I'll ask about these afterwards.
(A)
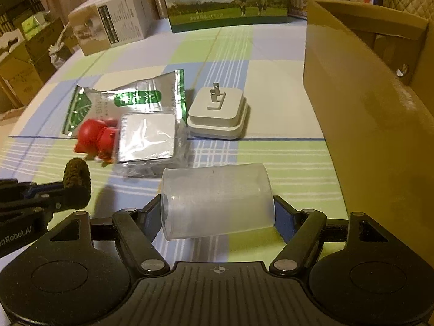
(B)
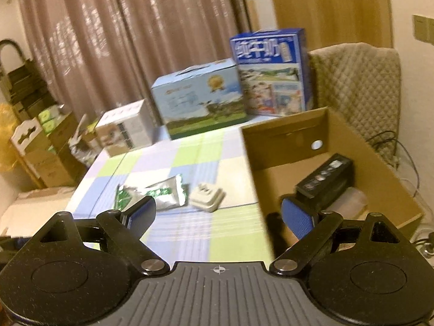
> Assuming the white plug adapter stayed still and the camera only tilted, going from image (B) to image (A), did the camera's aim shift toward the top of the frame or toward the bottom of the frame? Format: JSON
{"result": "toward the bottom of the frame"}
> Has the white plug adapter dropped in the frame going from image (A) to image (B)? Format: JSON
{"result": "yes"}
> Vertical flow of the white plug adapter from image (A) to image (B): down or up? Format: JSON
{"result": "down"}
